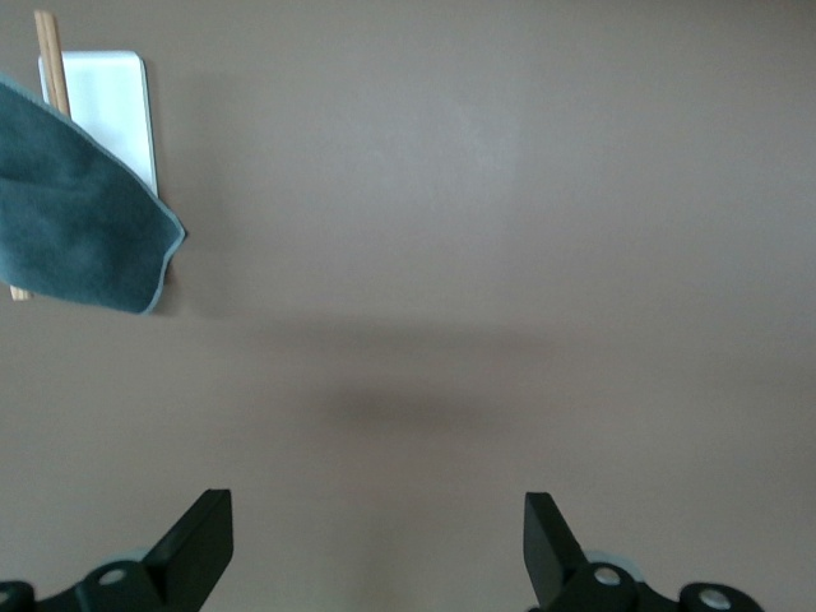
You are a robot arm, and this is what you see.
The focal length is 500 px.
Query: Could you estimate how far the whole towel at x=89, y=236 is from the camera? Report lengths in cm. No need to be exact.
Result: 44
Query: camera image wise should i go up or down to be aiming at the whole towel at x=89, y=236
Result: up
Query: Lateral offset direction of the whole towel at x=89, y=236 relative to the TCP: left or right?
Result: left
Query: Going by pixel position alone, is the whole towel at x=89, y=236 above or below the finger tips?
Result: above
